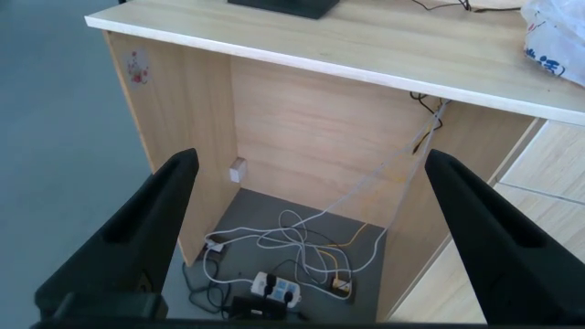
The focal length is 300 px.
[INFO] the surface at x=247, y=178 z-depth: 5 feet
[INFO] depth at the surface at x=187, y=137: 3 feet
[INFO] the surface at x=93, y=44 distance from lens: 8 feet
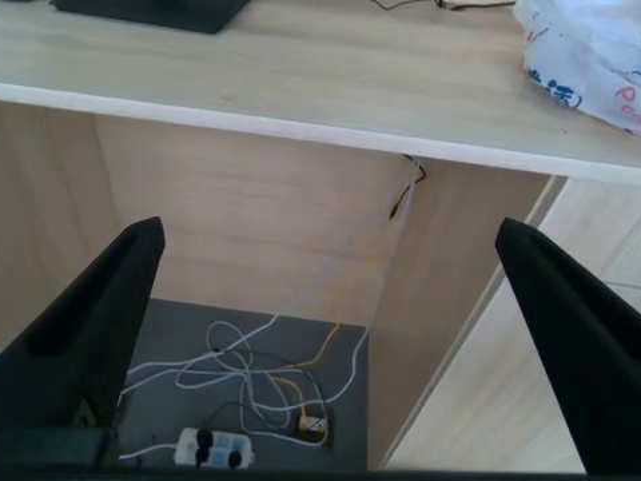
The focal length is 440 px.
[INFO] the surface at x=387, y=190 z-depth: 3 feet
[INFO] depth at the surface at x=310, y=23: 2 feet
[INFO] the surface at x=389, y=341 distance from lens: 3 feet
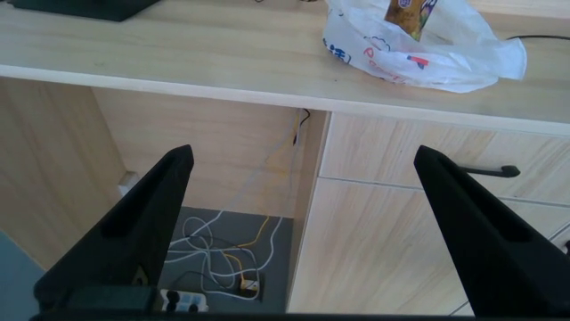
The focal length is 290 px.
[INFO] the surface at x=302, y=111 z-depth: 3 feet
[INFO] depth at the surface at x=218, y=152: 4 feet
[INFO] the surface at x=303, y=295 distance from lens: 3 feet
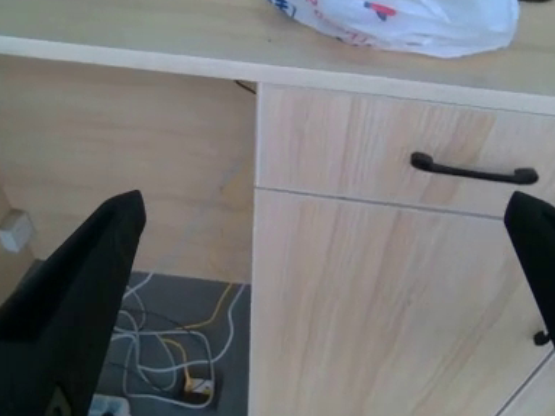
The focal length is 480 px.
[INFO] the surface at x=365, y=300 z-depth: 2 feet
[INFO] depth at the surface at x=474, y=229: 2 feet
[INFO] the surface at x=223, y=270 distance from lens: 4 feet
